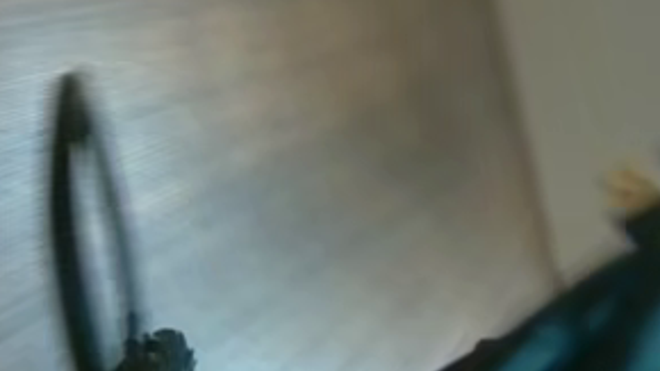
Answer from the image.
Farther one, the spot at <576, 271> or the spot at <240, 12>? Answer in a sentence. -> I think the spot at <576, 271>.
In terms of distance to the camera, which is greater: the spot at <53, 185> or the spot at <526, 137>? Answer in a sentence. -> The spot at <526, 137> is farther.
How far is the spot at <23, 347> away from the spot at <240, 12>, in millimetres? Tell me briefly. -> Approximately 238 millimetres.
